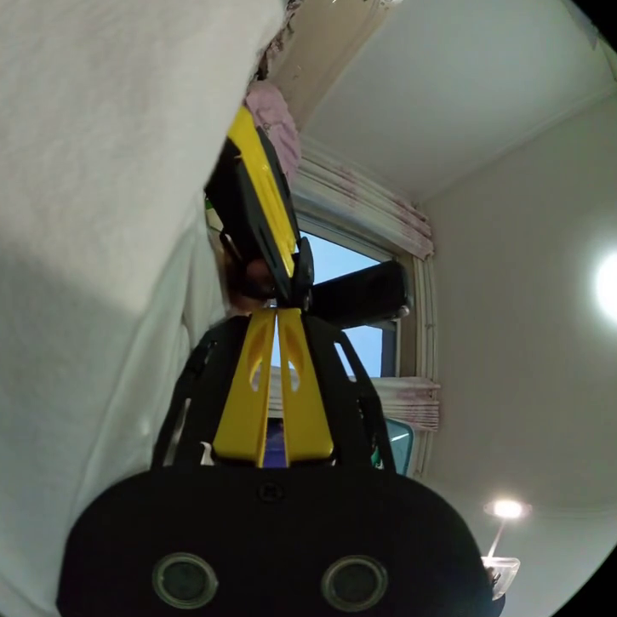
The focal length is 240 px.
Judging by eye, the spot at (429, 120) is 2.29m from the camera.
The estimated depth of the spot at (403, 143) from the camera is 2.72m.
The spot at (455, 373) appears at a camera distance of 2.76m.
